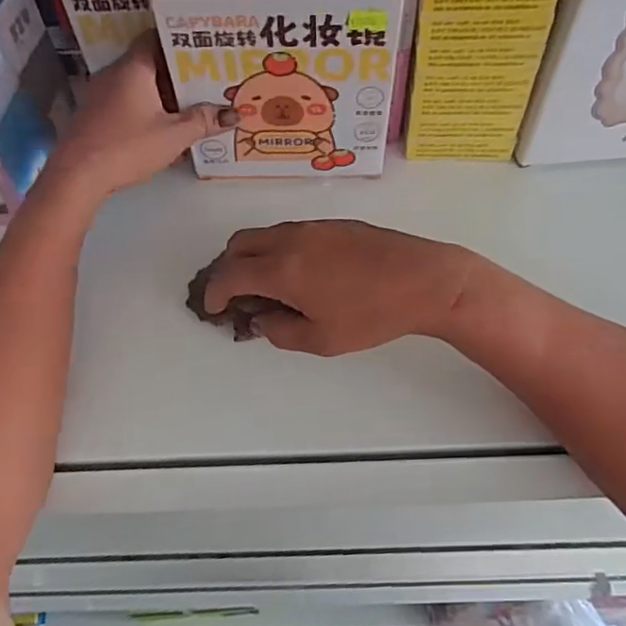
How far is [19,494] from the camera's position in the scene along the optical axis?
0.973 ft

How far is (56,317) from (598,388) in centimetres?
27.3

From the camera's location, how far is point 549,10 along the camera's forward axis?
0.340 meters

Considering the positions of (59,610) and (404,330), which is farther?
(59,610)

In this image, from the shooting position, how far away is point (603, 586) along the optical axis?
35.73 inches

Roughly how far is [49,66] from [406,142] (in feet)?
0.897

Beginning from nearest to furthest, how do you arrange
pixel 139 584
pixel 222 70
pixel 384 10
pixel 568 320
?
pixel 568 320 < pixel 384 10 < pixel 222 70 < pixel 139 584

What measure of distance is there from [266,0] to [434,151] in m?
0.182

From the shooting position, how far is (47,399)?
1.025ft

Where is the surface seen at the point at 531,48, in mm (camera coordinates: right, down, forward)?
(138, -168, 361)

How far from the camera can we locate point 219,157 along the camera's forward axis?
1.360 feet

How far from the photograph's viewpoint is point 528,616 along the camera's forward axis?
3.580ft

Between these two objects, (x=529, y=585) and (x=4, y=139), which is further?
(x=529, y=585)

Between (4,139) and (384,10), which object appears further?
(4,139)

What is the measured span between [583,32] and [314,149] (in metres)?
0.182

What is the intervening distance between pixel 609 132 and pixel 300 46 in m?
0.235

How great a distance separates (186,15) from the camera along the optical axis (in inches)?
12.32

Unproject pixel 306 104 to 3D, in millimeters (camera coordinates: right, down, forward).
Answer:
(-4, -138, 370)

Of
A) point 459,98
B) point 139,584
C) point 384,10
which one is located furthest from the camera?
point 139,584

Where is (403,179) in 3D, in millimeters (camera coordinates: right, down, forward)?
(70, -106, 453)

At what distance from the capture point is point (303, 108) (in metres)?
0.373

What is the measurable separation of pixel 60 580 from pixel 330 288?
3.567ft

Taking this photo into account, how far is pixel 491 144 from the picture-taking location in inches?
17.00
